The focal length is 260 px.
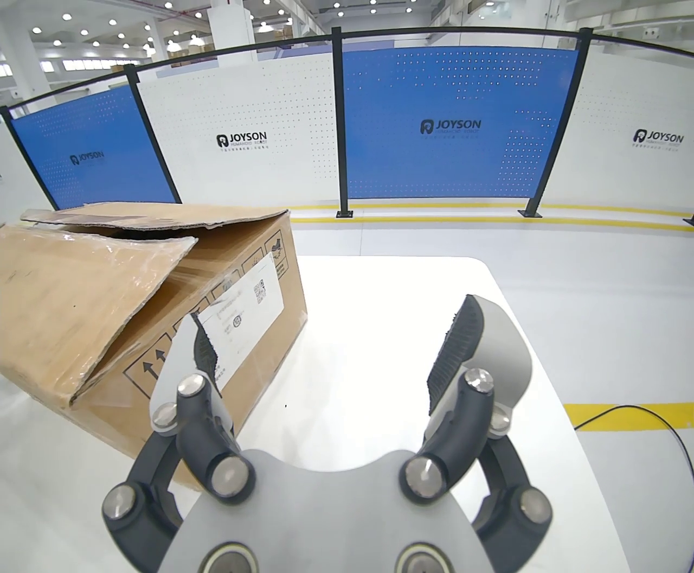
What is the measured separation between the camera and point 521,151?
1.800 m

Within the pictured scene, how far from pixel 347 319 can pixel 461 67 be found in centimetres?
200.4

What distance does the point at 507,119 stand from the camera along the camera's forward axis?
66.74 inches

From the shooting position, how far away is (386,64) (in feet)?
5.241

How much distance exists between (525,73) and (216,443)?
7.681 feet

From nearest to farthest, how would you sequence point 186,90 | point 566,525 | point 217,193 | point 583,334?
point 566,525 < point 583,334 < point 186,90 < point 217,193

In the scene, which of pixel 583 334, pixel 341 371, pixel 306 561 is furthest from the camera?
pixel 583 334

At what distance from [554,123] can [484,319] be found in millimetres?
2391

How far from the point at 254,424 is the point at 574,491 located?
0.950 feet

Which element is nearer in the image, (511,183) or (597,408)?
(597,408)

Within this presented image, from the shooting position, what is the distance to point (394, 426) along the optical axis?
0.255m

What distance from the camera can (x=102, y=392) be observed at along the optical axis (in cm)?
14.0

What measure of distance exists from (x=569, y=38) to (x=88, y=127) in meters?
3.458

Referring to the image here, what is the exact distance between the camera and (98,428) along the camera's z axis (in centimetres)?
14.9

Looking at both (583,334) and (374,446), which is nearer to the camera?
(374,446)

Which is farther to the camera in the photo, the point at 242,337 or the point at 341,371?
the point at 341,371

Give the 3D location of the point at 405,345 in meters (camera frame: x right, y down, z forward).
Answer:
(0.080, 0.076, 0.331)

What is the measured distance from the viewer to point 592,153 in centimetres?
172.5

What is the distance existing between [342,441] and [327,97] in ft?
6.825

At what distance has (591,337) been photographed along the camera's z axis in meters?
1.110

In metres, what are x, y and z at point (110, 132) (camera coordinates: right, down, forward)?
(-1.824, -1.220, 1.941)

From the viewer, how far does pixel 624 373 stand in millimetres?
936

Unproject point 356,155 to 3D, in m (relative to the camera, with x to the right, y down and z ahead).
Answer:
(0.113, -0.995, 1.984)
